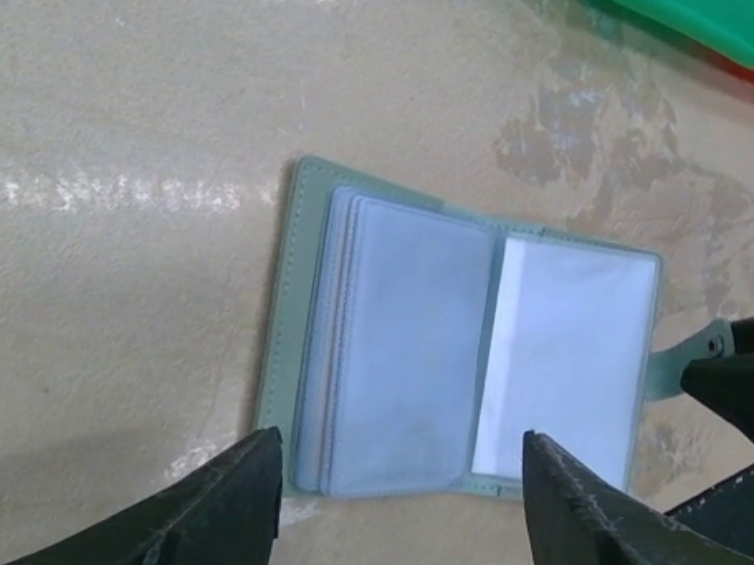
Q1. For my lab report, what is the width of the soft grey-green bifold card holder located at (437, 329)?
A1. 0.097 m

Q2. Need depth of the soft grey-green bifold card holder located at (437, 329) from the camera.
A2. 0.217 m

